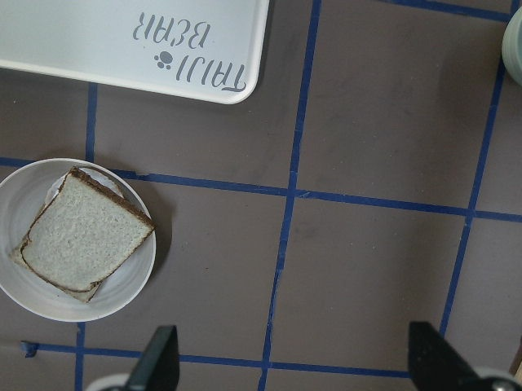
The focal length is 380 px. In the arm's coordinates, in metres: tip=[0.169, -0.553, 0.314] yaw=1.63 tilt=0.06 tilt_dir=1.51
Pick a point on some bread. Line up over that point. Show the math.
Bread: at (90, 228)
Spot straight below the gripper: (256, 211)
Offset right in the image ≈ -0.188 m
Offset up in the image ≈ -0.005 m
Image right, in the arm's axes = (cos(yaw), sin(yaw)) = (cos(1.63), sin(1.63)) = (-0.059, 0.998)
Image up, in the arm's axes = (-sin(yaw), cos(yaw)) = (-0.998, -0.059)
Move = offset right · image right + offset up · image up = -0.188 · (-0.059, 0.998) + (-0.005) · (-0.998, -0.059) = (0.016, -0.187) m
Goal = tip + move = (0.169, -0.553) + (0.016, -0.187) = (0.185, -0.740) m
Length of the move = √(0.016² + (-0.187)²) = 0.188 m
Lined up already (within 0.02 m)? 0.188 ≥ 0.02, so no
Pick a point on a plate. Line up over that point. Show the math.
Plate: at (24, 189)
Spot straight below the gripper: (256, 211)
Offset right in the image ≈ -0.270 m
Offset up in the image ≈ 0.039 m
Image right, in the arm's axes = (cos(yaw), sin(yaw)) = (cos(1.63), sin(1.63)) = (-0.059, 0.998)
Image up, in the arm's axes = (-sin(yaw), cos(yaw)) = (-0.998, -0.059)
Move = offset right · image right + offset up · image up = -0.270 · (-0.059, 0.998) + 0.039 · (-0.998, -0.059) = (-0.023, -0.272) m
Goal = tip + move = (0.169, -0.553) + (-0.023, -0.272) = (0.146, -0.825) m
Length of the move = √((-0.023)² + (-0.272)²) = 0.273 m
Lined up already (within 0.02 m)? 0.273 ≥ 0.02, so no
